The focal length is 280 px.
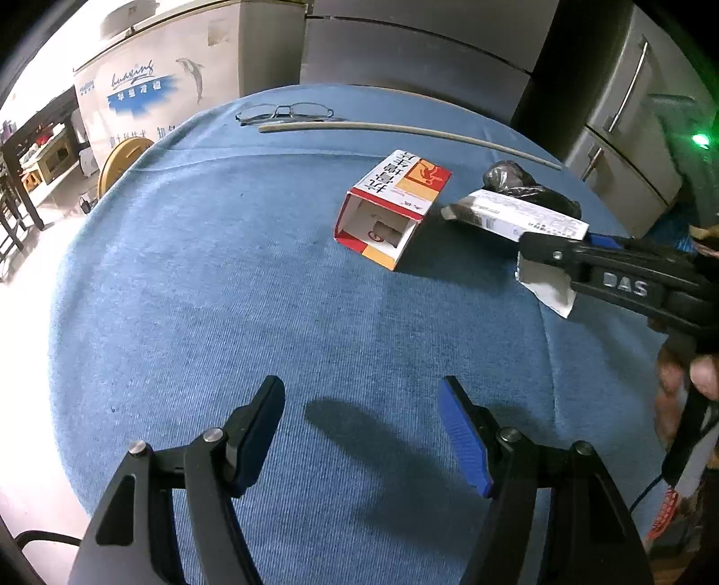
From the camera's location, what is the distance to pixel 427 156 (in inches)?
11.02

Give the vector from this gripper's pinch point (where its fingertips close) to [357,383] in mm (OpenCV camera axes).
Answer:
(0, 4, 8)

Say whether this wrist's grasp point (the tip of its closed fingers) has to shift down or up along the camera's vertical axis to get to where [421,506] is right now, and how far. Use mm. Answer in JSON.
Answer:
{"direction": "down", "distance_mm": 63}

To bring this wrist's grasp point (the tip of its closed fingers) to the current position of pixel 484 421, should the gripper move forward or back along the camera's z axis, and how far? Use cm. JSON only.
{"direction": "back", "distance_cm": 5.0}

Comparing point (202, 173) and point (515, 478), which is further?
point (202, 173)

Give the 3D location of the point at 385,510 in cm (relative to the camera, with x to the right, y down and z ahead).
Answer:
(1.3, 9.7, 10.6)

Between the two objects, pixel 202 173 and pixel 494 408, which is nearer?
pixel 494 408

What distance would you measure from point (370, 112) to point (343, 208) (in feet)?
0.97

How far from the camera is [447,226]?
21.5cm

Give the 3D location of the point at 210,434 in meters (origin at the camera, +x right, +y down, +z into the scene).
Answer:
(-0.046, 0.039, 0.070)

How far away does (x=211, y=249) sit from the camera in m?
0.17

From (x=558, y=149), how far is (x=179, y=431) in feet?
3.53

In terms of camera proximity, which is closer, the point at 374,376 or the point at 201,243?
the point at 374,376

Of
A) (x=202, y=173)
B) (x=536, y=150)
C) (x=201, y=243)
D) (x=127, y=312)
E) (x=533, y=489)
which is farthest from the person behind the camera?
(x=536, y=150)

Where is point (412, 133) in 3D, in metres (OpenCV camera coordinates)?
(0.074, -0.238, 0.317)

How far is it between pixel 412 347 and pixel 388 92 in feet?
1.82

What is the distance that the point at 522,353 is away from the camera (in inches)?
6.37

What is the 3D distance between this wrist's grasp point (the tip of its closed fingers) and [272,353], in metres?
0.05

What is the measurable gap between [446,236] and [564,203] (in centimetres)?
13.4

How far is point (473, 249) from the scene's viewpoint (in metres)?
0.20

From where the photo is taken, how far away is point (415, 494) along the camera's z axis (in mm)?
112

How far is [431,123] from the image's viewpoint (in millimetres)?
356

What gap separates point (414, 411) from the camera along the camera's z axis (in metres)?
0.13

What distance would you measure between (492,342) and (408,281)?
6.8 centimetres

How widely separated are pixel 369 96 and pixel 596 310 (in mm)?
487

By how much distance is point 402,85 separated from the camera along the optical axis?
0.52 meters

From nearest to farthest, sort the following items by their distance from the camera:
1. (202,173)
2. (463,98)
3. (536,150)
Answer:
(202,173), (536,150), (463,98)
